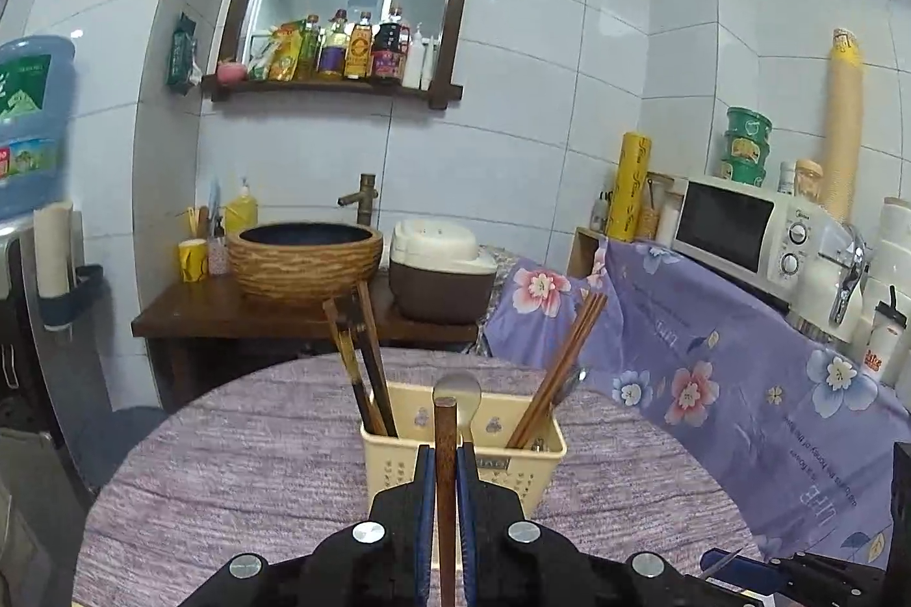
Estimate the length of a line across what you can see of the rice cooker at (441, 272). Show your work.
Real span ~ 21.9 cm
Opposite edges: (389, 266), (493, 278)
Apparent span = sqrt((493 - 389)**2 + (278 - 266)**2) = 105 px
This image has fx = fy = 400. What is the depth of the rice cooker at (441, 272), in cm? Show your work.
Distance from the camera = focal length * real span / apparent span = 400 * 21.9 / 105 = 83.4 cm
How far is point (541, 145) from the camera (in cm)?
116.4
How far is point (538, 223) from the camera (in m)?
1.294
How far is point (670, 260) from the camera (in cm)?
91.3
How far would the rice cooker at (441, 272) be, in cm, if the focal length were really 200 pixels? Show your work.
Distance from the camera = focal length * real span / apparent span = 200 * 21.9 / 105 = 41.7 cm
